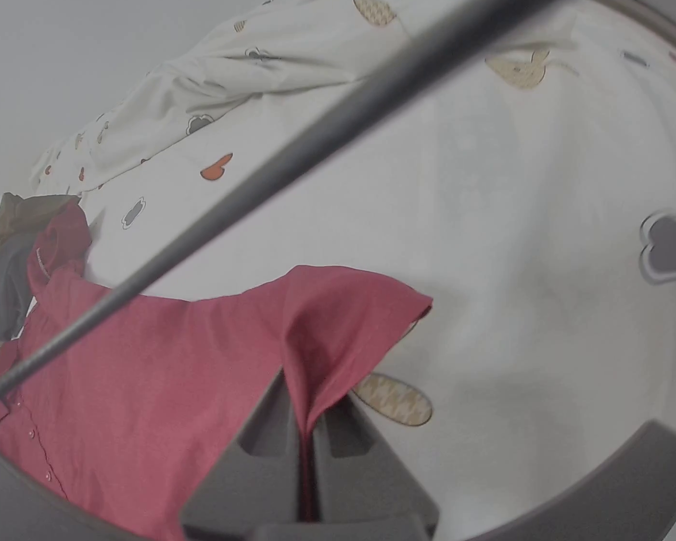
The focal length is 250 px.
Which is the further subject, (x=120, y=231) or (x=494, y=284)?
(x=120, y=231)

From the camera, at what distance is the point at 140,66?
50.4 cm

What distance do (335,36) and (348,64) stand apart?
29 mm

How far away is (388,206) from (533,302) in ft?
0.277

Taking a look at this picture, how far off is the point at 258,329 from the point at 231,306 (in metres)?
0.025

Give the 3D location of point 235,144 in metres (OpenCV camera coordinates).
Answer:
(-0.104, -0.128, 0.220)

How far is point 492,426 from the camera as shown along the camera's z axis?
0.080 meters

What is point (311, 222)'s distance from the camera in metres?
0.146

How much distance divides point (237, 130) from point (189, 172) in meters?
0.071

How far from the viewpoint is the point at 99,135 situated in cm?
34.5

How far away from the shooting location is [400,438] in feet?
0.292

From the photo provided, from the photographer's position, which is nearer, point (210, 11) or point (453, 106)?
point (453, 106)

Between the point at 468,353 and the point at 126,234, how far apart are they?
32.9cm

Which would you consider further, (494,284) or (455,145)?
(455,145)

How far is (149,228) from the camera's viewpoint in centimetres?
20.8

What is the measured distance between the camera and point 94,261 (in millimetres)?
231

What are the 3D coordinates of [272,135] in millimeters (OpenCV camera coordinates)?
(-59, -122, 202)

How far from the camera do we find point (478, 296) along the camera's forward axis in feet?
0.330

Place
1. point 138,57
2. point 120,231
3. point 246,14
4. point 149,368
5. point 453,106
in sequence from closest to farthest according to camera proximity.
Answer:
point 149,368 < point 453,106 < point 120,231 < point 246,14 < point 138,57

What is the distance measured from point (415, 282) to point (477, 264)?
1.14 inches

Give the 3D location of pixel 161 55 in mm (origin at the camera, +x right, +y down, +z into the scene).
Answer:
(-563, -686, 497)

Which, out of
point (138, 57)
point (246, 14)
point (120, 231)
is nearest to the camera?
point (120, 231)

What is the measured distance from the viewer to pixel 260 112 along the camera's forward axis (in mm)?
233
